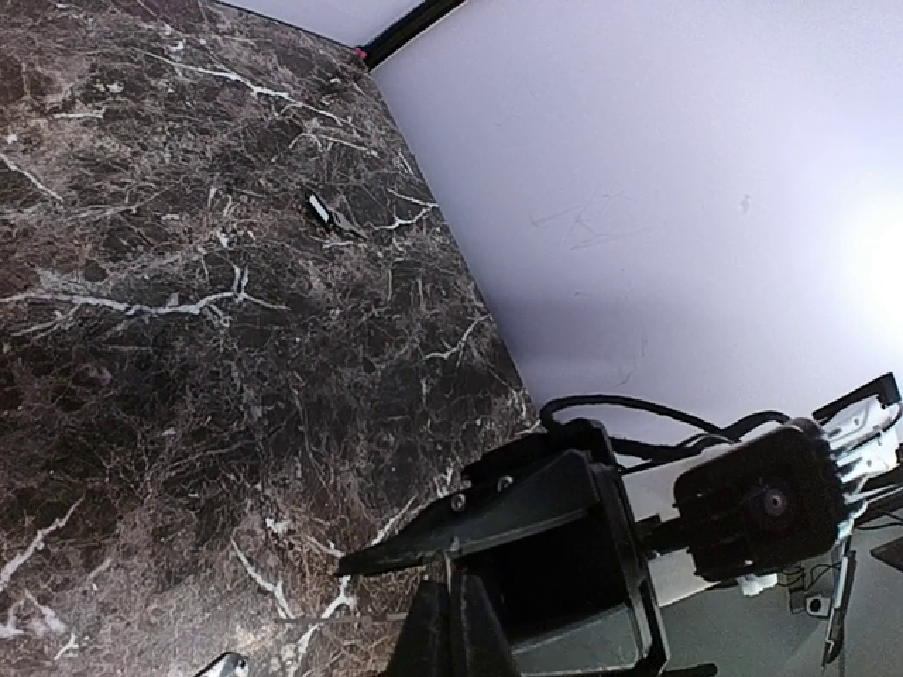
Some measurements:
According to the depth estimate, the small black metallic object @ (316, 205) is 44.3 centimeters from the camera.
